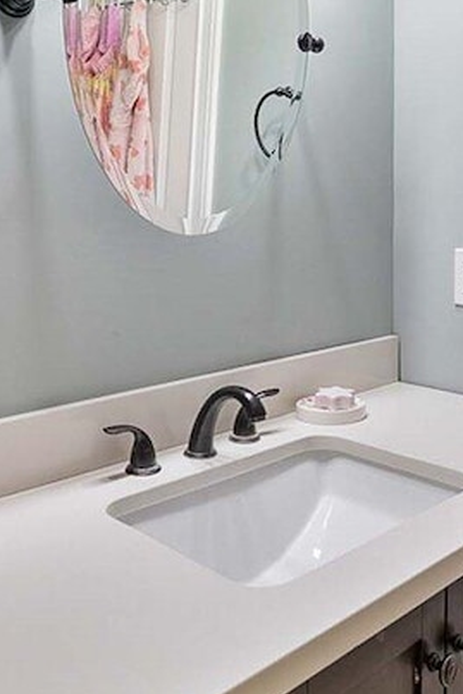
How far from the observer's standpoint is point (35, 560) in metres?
1.04

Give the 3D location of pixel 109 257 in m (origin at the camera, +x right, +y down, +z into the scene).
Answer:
(-0.20, -0.15, 1.32)

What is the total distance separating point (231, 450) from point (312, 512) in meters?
0.19

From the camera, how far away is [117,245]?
133 centimetres

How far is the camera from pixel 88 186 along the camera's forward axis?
1273mm

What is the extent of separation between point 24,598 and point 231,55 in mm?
973

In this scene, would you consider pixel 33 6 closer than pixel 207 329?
Yes

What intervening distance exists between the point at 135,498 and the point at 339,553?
395 millimetres

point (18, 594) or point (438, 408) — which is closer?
point (18, 594)

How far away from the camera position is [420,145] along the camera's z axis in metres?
1.78

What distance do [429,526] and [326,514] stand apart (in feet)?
1.28

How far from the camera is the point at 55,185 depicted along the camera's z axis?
1.23 m

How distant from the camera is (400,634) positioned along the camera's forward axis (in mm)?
1046

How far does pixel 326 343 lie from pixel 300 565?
490mm

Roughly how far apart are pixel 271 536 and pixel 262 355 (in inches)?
13.6

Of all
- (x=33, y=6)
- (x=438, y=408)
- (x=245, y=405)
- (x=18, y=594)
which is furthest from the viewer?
(x=438, y=408)

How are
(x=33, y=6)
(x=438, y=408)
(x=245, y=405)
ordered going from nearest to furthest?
(x=33, y=6), (x=245, y=405), (x=438, y=408)

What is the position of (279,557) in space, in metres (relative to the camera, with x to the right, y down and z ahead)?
(0.08, 0.34, 1.42)

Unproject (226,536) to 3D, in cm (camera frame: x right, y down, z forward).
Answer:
(-1, 29, 136)

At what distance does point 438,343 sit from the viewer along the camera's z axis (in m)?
1.82

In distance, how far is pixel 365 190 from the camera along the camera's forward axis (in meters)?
1.78

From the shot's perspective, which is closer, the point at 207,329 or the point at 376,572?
the point at 376,572

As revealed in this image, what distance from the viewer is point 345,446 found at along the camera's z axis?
149 cm
